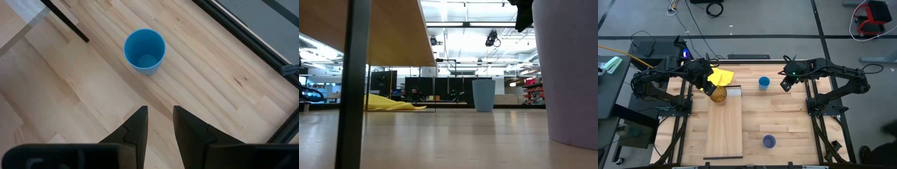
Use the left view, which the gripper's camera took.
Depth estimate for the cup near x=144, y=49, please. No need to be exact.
361 millimetres
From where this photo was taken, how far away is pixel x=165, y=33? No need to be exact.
392 millimetres
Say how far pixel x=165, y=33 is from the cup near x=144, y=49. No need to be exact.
78 millimetres
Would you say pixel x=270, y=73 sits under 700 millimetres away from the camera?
Yes
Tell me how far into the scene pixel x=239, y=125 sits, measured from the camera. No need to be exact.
349 millimetres
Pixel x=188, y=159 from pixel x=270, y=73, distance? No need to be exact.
399 millimetres
